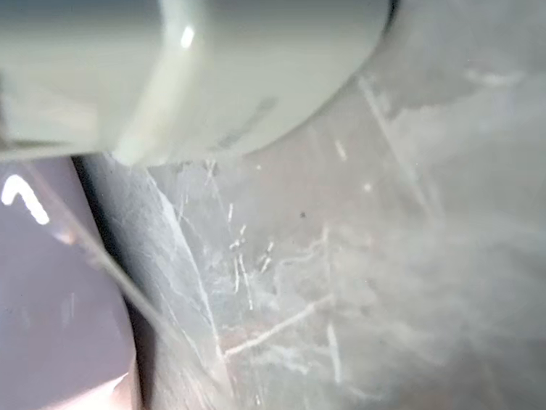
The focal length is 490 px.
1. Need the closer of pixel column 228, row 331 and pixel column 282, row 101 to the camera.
pixel column 282, row 101
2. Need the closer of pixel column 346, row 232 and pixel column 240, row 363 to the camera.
pixel column 346, row 232
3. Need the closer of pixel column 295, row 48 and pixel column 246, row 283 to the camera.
pixel column 295, row 48
